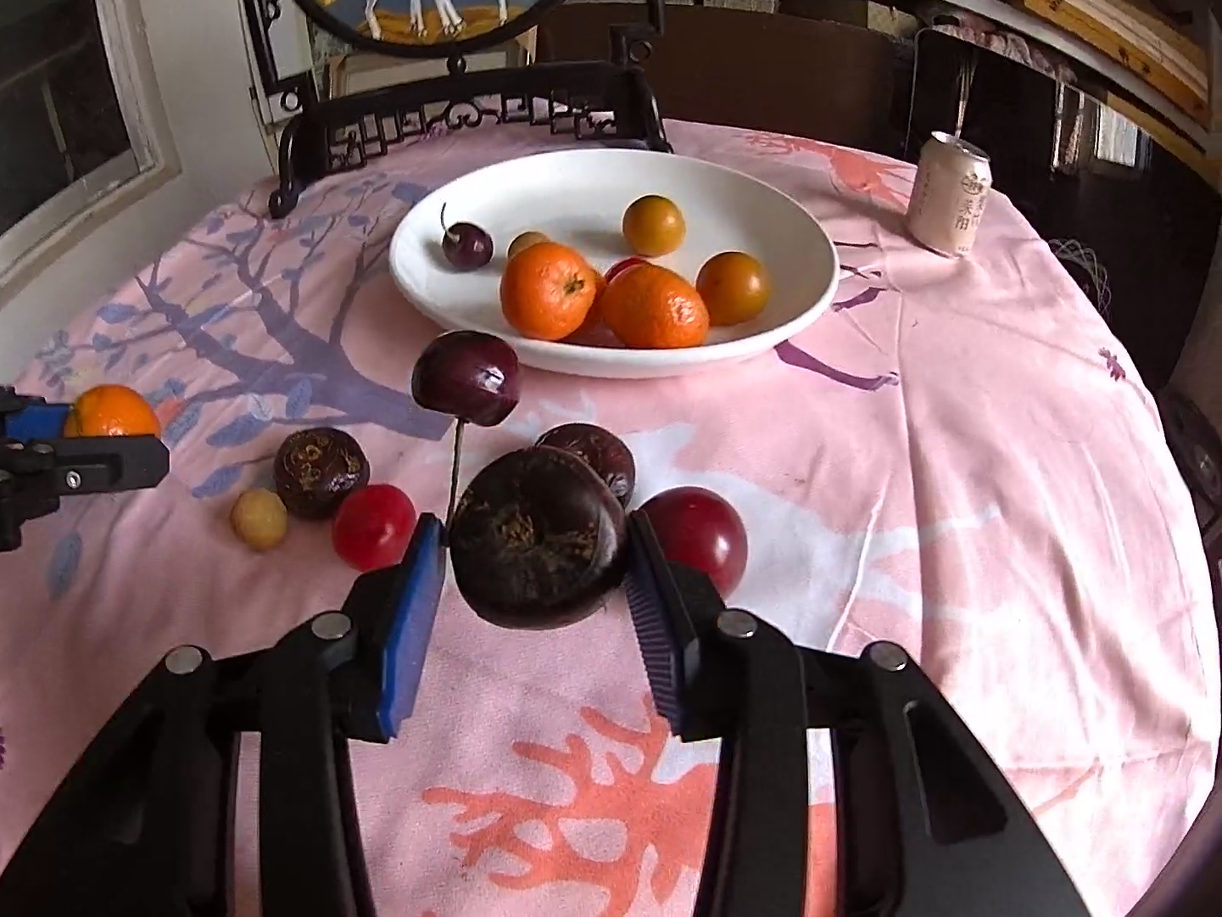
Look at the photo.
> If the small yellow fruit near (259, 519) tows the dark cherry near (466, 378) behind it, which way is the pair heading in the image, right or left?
left
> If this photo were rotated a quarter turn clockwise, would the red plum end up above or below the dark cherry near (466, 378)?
below
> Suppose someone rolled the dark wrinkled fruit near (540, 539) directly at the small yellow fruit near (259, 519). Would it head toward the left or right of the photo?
left
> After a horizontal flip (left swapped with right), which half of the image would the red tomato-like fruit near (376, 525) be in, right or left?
right
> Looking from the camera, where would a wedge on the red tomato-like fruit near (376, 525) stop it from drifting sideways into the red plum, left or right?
right
